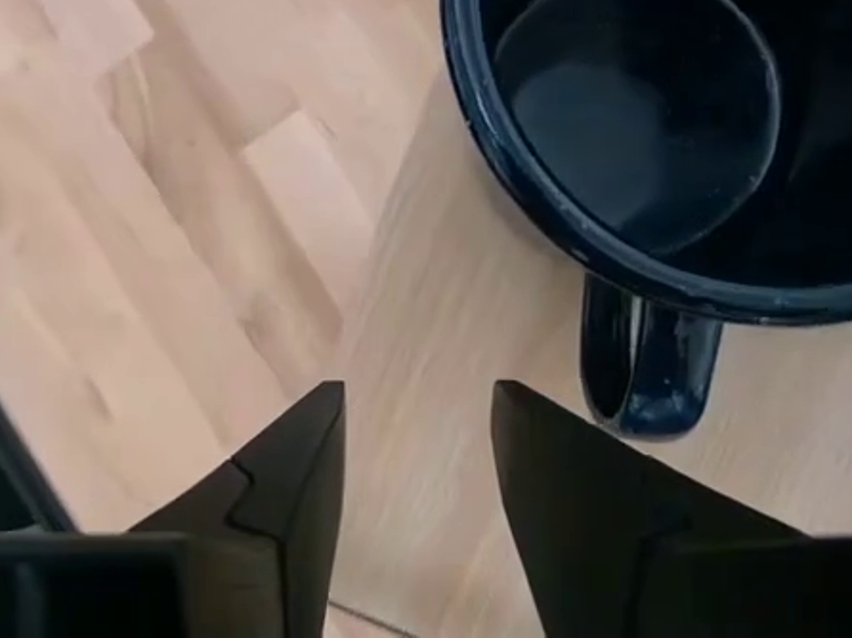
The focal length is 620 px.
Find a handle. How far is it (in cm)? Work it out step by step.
Pixel: (648, 386)
Edges: (581, 350), (710, 378)
Apparent size = √((710 - 581)² + (378 - 350)²) = 132 px
Actual size ≈ 2.8 cm
Depth = focal length · actual size / apparent size = 620 · 2.8 / 132 = 13.2 cm
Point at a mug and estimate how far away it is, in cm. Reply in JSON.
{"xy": [835, 134], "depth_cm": 14.3}
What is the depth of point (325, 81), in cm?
32.6
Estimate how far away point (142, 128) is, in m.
0.338
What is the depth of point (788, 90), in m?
0.160
